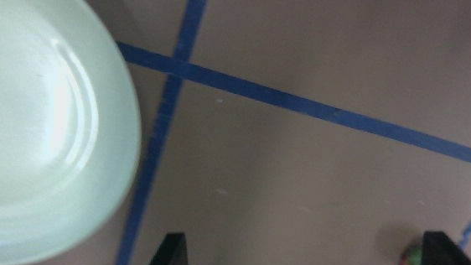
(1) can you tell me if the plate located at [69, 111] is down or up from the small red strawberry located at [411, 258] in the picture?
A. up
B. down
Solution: A.
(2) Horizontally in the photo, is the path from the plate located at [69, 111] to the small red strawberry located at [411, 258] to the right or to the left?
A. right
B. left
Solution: A.
